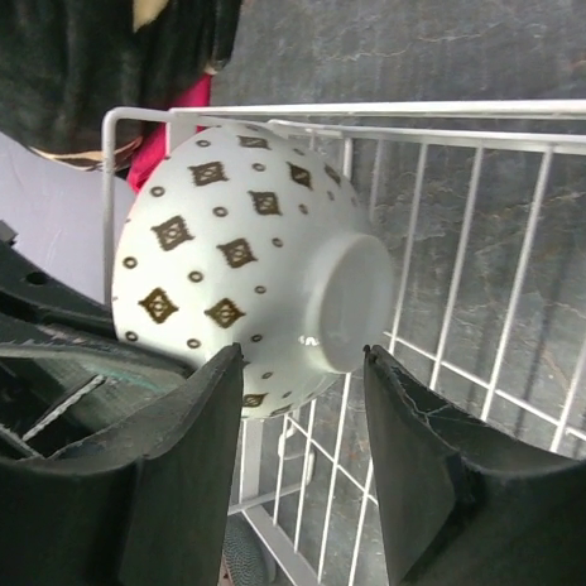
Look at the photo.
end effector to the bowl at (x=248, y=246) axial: 1 in
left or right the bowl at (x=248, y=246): left
